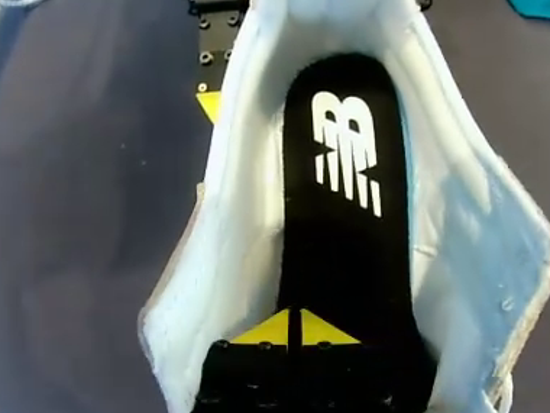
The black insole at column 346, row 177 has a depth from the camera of 0.131m.
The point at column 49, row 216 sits 0.184m from the camera.
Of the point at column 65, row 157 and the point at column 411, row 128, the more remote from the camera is the point at column 65, row 157.
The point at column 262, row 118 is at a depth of 0.129m.
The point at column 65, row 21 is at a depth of 0.221m.
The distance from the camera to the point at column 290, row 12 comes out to 0.091m.
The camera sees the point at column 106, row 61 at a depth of 0.201m.
